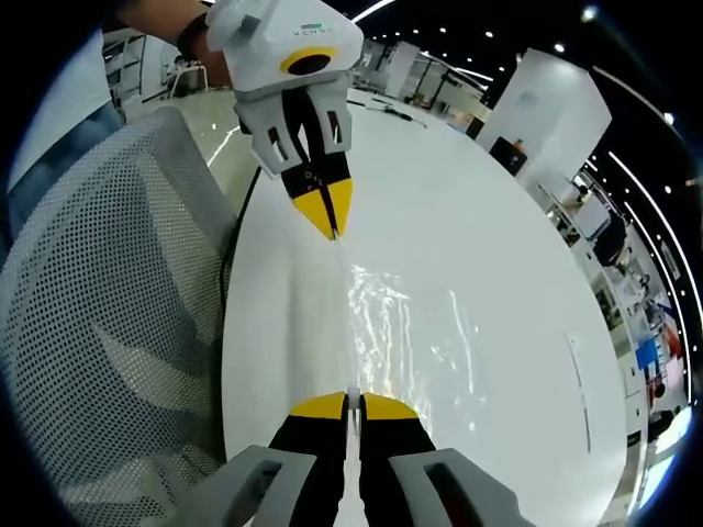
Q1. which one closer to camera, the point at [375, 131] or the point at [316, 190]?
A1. The point at [316, 190].

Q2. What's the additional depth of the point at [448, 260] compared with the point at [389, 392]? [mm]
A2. 128 mm.

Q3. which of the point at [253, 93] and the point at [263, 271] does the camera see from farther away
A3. The point at [263, 271].

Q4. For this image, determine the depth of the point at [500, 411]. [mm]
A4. 199 mm.

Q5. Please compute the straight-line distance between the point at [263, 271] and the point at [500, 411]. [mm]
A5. 309 mm.

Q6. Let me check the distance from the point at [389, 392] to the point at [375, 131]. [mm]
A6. 654 mm.

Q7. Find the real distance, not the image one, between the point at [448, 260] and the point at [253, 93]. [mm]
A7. 308 mm.

